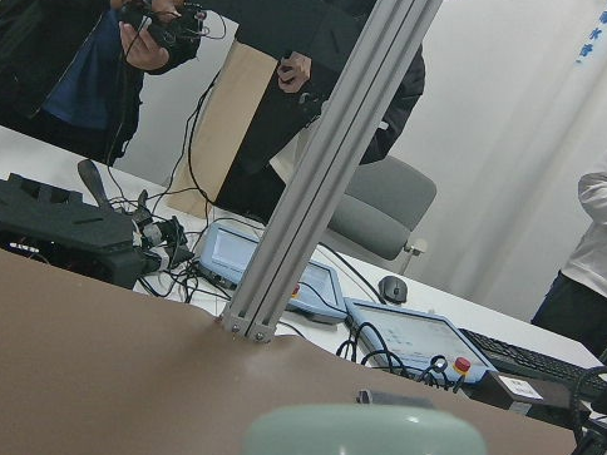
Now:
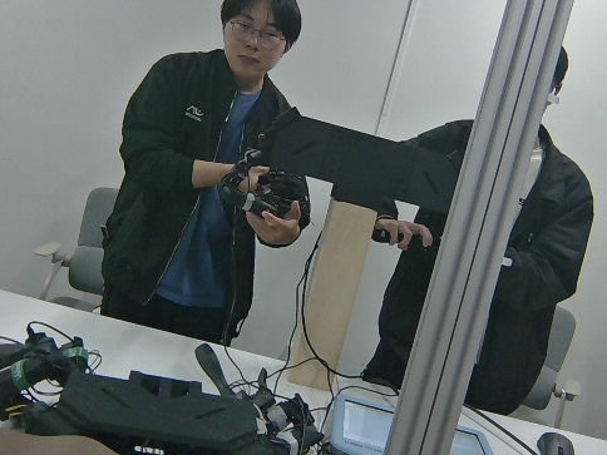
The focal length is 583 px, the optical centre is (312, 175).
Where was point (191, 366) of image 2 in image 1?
[72, 178]
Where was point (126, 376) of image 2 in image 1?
[5, 177]
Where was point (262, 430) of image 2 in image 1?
[137, 242]
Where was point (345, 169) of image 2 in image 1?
[253, 12]
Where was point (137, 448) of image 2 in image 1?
[12, 244]
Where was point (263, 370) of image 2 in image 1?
[144, 192]
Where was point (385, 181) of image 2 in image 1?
[290, 31]
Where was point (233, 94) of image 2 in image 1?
out of view
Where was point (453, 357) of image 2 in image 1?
[318, 200]
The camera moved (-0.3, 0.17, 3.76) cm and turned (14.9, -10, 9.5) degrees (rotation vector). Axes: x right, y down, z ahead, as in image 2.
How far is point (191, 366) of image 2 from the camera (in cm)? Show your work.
Match in image 1: (72, 178)
Lens distortion: small
With the camera's turn undone = (72, 178) rotated by (-14.9, 10, -9.5) degrees = (193, 360)
Disparity in y = 360 − 366 = -6 px, too small to triangulate
Depth ≈ 117.3 cm
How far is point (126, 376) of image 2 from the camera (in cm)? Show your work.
Match in image 1: (5, 177)
Lens distortion: small
With the camera's turn undone = (5, 177) rotated by (-14.9, 10, -9.5) degrees = (131, 368)
Disparity in y = 368 − 376 = -8 px, too small to triangulate
Depth ≈ 106.0 cm
